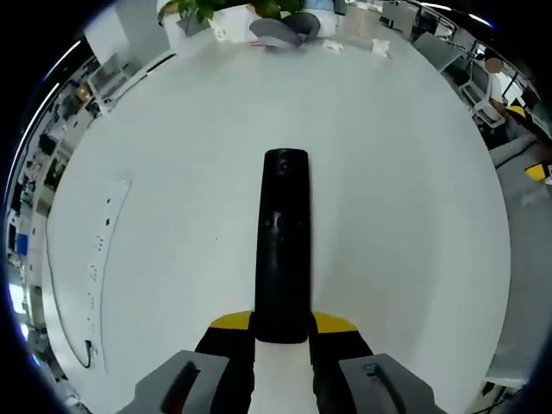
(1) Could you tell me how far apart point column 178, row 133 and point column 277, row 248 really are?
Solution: approx. 0.199 m
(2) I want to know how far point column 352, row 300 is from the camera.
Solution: approx. 0.126 m
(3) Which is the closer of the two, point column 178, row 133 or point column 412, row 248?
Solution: point column 412, row 248
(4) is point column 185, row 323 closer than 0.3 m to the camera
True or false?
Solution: true
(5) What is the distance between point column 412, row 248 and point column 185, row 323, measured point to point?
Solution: approx. 0.213 m
